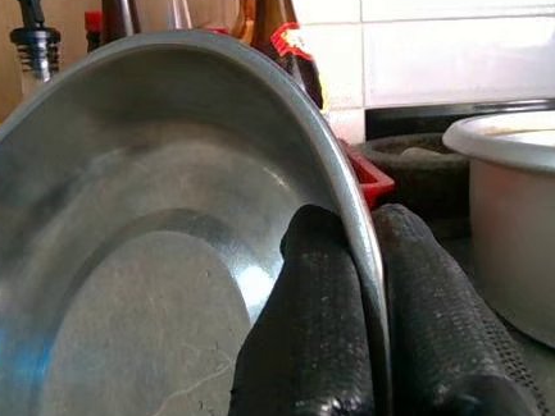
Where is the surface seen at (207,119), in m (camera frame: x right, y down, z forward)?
(-0.020, -0.025, 0.148)

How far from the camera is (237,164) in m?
0.147

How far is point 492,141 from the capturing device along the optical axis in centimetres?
27.5

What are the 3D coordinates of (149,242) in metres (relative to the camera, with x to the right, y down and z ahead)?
(-0.039, 0.010, 0.162)

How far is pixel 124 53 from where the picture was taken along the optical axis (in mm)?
132

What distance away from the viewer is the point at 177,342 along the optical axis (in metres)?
0.143

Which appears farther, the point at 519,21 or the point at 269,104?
the point at 519,21

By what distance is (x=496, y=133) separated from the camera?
374 millimetres

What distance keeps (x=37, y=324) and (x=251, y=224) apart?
8.4cm

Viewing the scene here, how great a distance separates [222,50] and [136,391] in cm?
9.5

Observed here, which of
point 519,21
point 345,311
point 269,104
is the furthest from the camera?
point 519,21

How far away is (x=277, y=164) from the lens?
137 mm

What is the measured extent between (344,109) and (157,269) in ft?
1.610

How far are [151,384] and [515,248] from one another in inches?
8.83

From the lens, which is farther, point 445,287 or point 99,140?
point 99,140

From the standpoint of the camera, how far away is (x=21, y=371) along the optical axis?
0.562 feet

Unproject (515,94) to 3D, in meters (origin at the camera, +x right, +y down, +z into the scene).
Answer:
(0.295, -0.141, 0.619)

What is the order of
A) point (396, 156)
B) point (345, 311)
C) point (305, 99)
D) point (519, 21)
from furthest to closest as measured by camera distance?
point (519, 21) → point (396, 156) → point (305, 99) → point (345, 311)

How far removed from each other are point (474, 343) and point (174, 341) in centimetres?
10.0

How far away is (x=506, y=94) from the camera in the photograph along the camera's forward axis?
61.9 centimetres

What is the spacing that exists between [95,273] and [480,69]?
56.5 centimetres

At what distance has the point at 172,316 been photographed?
147 millimetres

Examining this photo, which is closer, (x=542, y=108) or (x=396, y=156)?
(x=396, y=156)
